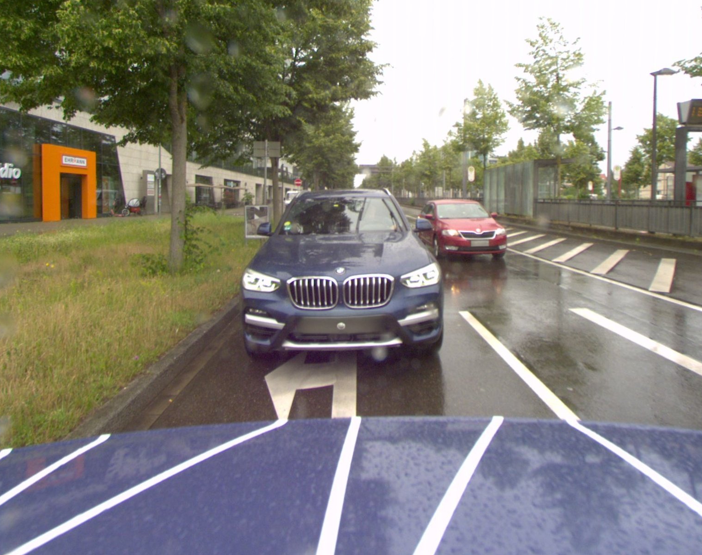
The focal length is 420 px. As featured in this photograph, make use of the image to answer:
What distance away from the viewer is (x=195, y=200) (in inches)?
1673

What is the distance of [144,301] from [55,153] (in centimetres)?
2149

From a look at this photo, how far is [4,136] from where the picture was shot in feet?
107

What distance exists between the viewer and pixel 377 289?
136 inches

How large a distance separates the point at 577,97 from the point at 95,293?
59.2ft

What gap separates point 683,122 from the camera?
9.98 meters

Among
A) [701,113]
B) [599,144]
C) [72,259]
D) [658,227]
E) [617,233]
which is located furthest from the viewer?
[599,144]

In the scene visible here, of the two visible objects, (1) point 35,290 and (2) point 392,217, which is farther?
(1) point 35,290

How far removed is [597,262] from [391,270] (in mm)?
8328

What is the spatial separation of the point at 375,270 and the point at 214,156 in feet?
52.7

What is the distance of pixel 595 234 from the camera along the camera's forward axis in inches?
534

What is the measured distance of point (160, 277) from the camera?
23.9 ft

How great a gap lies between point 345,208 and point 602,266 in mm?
7378

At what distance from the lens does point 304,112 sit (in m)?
15.8

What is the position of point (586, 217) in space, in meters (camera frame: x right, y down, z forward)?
(8.22, -2.09, 14.39)

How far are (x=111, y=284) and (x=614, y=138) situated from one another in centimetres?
3570

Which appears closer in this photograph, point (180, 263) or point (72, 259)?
point (180, 263)

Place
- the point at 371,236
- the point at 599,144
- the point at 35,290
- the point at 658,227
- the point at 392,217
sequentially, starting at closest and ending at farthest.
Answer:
the point at 392,217 < the point at 371,236 < the point at 35,290 < the point at 658,227 < the point at 599,144

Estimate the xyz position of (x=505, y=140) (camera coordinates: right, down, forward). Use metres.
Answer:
(9.70, -8.53, 25.08)

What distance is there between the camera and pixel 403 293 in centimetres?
344

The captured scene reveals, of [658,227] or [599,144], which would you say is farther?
[599,144]

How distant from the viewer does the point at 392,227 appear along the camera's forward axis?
4994mm

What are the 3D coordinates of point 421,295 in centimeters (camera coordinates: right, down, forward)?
(60, 14, 363)
